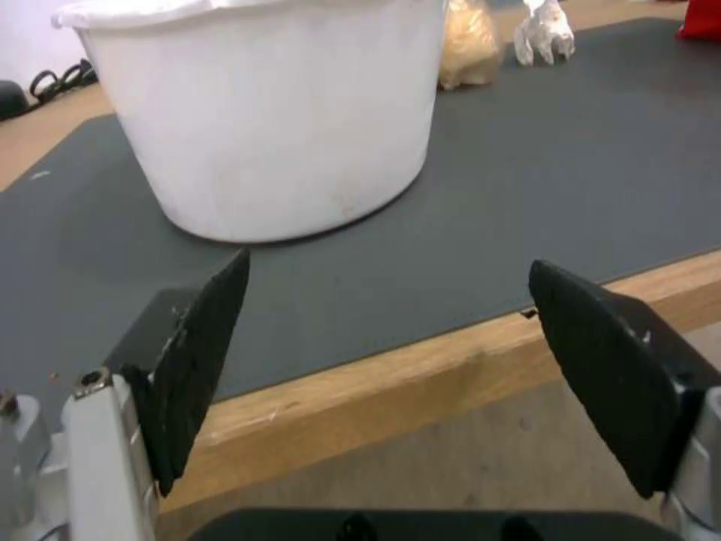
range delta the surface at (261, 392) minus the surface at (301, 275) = -1.6 inches
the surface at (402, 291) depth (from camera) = 6.4 inches
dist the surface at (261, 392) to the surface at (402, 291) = 2.6 inches
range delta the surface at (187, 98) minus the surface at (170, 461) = 2.7 inches
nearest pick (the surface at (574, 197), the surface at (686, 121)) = The surface at (574, 197)
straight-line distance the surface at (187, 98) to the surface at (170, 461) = 4.4 inches
